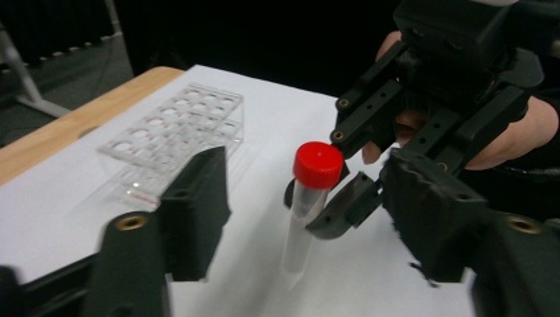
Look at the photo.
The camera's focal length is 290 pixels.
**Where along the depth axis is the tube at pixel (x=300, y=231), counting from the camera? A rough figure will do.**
15 centimeters

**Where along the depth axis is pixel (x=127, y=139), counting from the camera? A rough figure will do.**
28 centimeters

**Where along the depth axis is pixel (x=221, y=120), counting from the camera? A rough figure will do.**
32 centimeters

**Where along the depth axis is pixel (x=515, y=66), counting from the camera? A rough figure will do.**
14 centimeters

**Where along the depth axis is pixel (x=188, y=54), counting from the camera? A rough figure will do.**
140 centimeters

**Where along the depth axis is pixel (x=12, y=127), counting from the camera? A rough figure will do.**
135 centimeters

